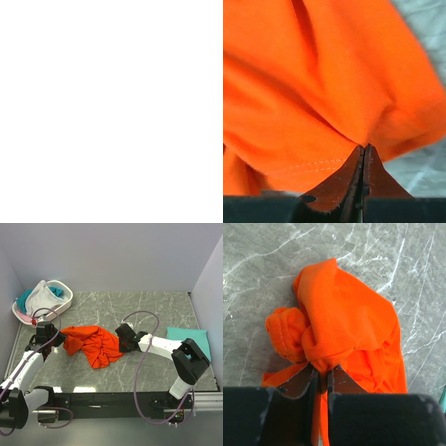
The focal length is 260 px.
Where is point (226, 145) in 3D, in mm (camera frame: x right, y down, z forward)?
(-70, 23, 180)

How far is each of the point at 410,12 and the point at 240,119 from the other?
0.12 meters

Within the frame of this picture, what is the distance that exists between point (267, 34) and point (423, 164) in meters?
0.13

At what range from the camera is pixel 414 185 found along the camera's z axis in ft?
0.57

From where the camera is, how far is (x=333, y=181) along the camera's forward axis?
0.09 m

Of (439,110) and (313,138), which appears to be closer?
(439,110)

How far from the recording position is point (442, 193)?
16.9cm

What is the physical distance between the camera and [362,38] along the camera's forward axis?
143mm

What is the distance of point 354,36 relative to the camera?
14.3 centimetres

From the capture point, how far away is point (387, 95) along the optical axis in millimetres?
148

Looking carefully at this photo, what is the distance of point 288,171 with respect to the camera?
18.0cm

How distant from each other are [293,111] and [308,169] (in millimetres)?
43

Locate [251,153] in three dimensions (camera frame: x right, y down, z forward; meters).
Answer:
(-0.054, 0.028, 0.178)

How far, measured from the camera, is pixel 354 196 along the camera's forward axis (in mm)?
80

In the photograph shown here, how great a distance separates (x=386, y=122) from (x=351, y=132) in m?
0.02

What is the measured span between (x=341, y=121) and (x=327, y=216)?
11.6 centimetres

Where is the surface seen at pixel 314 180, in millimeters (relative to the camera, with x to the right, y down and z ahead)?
(-13, 48, 179)

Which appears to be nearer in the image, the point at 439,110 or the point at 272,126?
the point at 439,110

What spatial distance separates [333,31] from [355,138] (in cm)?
6.3

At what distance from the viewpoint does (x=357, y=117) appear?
149 millimetres
